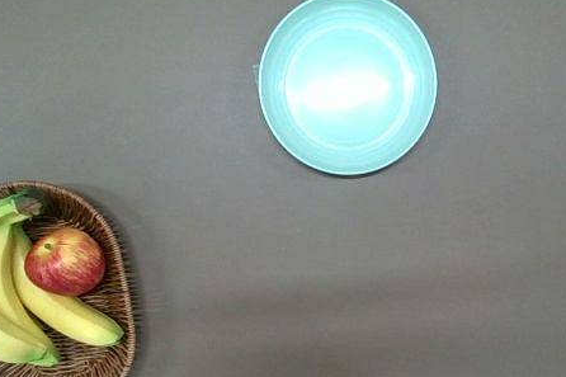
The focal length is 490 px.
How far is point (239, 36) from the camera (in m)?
0.556
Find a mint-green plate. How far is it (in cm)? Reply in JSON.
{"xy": [348, 72], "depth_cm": 55.5}
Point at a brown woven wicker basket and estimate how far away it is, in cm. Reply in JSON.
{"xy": [89, 373], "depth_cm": 59.2}
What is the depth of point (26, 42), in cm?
55.3
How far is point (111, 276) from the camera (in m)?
0.572
